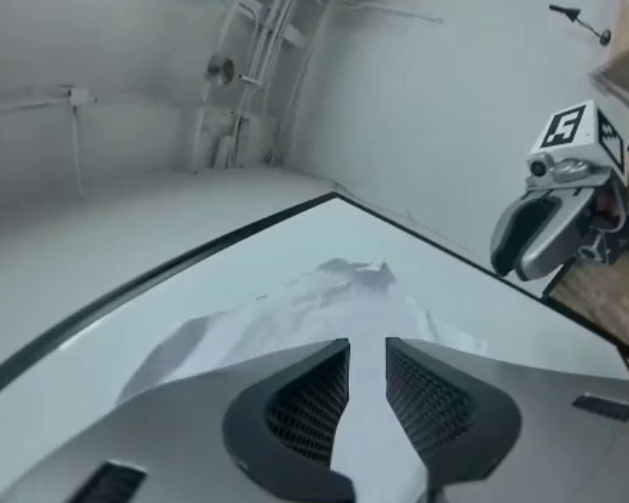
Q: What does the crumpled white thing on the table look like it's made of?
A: It looks like thin, flexible sheet material, either paper or cloth.
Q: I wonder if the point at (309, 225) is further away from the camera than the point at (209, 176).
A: No
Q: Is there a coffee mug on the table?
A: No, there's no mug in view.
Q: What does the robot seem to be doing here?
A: Handling a crumpled white sheet, maybe folding or flattening it
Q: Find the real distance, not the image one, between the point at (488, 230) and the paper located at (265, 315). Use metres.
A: 1.94 m
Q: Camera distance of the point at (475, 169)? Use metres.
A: 1.33 m
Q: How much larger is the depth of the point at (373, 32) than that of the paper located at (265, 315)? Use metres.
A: 1.11 m
